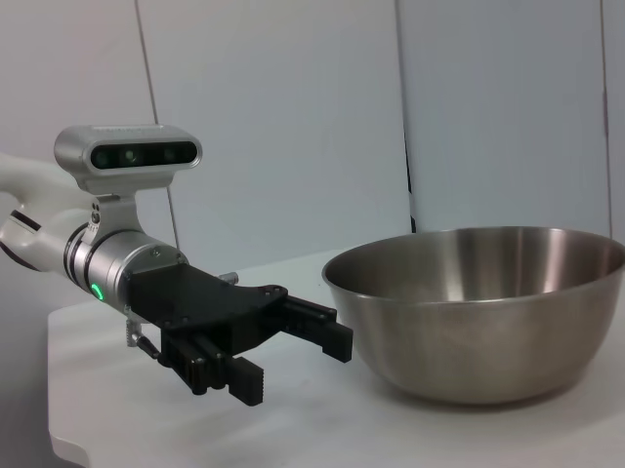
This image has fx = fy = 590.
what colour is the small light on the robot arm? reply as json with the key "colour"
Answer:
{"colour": "green"}
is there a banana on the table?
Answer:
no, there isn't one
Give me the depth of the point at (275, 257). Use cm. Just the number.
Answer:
93.1
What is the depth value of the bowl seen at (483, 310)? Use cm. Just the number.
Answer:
35.6
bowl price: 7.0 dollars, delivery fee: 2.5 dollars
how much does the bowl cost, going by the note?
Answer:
the bowl costs 7.0 dollars.
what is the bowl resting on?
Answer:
the bowl is resting on the white table.
